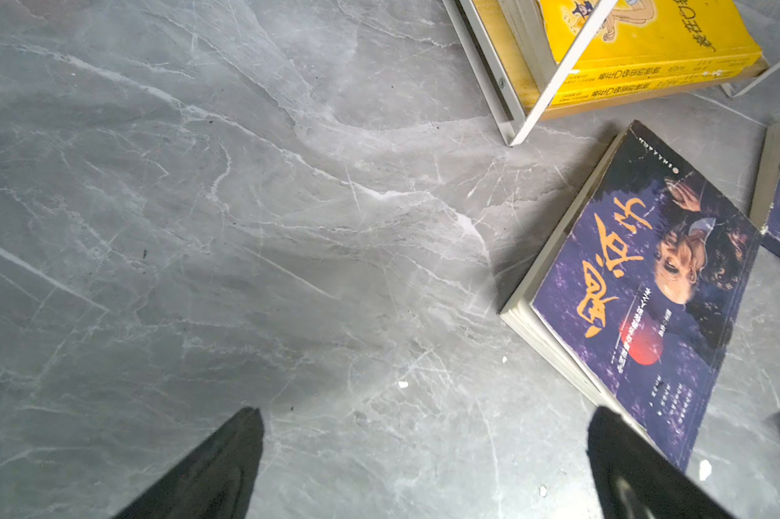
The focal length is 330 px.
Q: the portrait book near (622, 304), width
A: approximately 0.148 metres
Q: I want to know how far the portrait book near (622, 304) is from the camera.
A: approximately 0.228 metres
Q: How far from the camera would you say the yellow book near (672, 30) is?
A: approximately 0.276 metres
